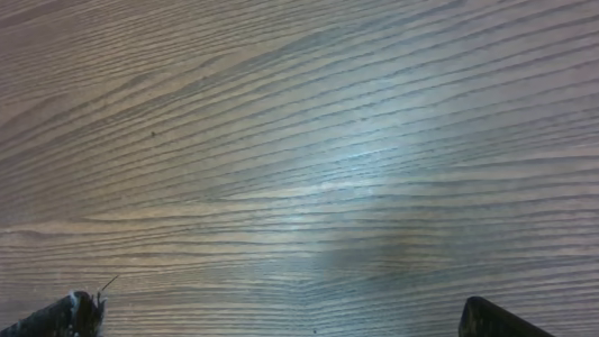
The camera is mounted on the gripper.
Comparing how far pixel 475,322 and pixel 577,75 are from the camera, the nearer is pixel 475,322.
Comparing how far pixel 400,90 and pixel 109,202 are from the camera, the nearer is pixel 400,90.
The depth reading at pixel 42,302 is 0.33 metres.
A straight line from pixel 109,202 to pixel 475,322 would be 0.32 metres long.
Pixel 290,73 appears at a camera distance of 0.29 metres.
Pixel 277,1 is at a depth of 0.30 metres.
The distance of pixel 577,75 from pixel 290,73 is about 0.20 metres.
